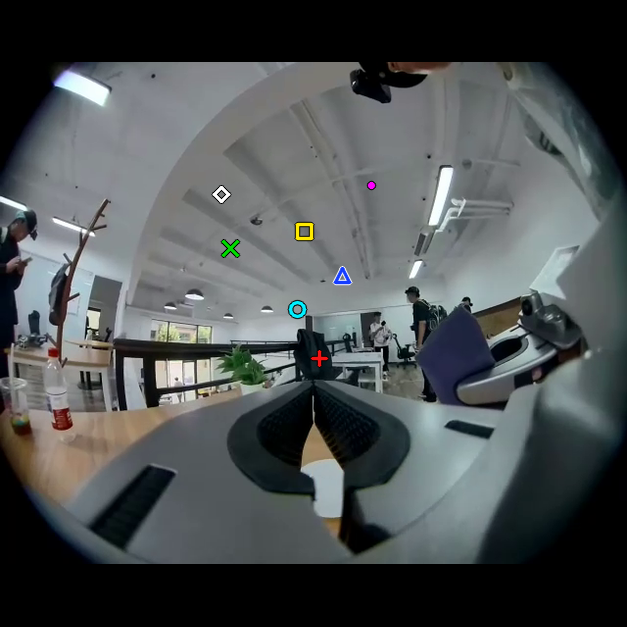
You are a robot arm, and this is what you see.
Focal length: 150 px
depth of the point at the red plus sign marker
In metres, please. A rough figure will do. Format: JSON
{"result_m": 1.4}
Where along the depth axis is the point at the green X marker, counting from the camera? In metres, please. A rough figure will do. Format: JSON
{"result_m": 3.8}
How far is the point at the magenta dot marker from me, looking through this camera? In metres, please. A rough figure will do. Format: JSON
{"result_m": 2.0}
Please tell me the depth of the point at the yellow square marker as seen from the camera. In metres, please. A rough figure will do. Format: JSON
{"result_m": 3.3}
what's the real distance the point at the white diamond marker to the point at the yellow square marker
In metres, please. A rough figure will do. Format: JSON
{"result_m": 2.0}
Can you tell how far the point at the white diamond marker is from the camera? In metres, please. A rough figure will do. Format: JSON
{"result_m": 2.2}
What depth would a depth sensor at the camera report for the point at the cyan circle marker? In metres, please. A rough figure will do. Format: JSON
{"result_m": 6.1}
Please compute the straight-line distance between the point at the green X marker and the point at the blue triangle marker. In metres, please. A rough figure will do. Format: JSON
{"result_m": 4.1}
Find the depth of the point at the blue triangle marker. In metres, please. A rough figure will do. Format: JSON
{"result_m": 5.7}
